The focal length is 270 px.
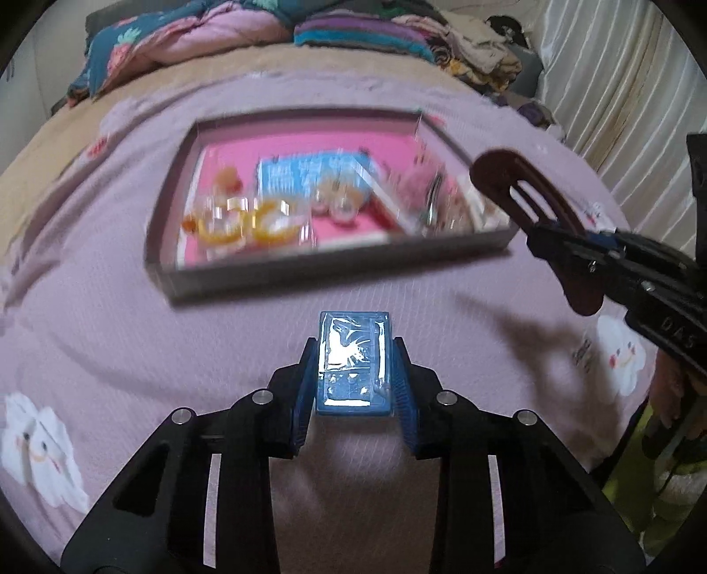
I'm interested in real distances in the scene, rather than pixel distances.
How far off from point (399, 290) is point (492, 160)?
4.47 inches

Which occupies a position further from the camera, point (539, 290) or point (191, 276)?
point (539, 290)

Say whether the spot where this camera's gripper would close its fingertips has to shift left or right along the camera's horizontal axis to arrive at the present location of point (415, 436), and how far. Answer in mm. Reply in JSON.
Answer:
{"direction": "right", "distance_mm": 18}

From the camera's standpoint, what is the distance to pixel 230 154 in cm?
26.5

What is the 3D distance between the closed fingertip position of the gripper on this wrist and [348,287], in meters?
0.067

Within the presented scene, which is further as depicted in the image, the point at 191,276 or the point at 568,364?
the point at 568,364

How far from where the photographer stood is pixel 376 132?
330 mm

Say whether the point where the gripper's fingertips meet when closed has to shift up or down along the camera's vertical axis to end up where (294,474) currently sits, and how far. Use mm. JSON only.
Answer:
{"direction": "down", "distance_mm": 71}

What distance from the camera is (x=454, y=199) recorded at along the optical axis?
226 mm

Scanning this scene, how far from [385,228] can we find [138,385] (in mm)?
225

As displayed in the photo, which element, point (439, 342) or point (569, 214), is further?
point (439, 342)

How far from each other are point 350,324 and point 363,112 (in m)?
0.311

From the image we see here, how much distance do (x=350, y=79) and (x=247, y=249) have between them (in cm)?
51.2

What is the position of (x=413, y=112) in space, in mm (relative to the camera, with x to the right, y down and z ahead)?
(85, -235, 319)

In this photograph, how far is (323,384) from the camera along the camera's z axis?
9.5cm

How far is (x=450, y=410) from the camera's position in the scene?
7.0 centimetres

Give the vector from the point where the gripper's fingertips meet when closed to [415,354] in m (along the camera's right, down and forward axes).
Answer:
(0.041, 0.012, 0.038)

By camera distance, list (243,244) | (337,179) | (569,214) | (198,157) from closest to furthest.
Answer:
(569,214) < (243,244) < (337,179) < (198,157)

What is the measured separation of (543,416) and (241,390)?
0.214 m

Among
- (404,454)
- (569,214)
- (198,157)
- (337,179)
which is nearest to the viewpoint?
(569,214)

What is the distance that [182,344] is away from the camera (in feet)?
0.488

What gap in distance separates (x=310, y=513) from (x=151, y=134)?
46.7 centimetres

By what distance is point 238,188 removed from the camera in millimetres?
221

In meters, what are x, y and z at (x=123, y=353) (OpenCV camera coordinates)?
(-0.158, 0.049, 0.133)

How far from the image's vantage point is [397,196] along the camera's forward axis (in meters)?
0.211

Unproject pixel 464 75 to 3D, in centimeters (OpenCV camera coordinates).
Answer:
(68.7, -126.7, 121.2)

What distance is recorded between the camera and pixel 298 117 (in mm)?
289
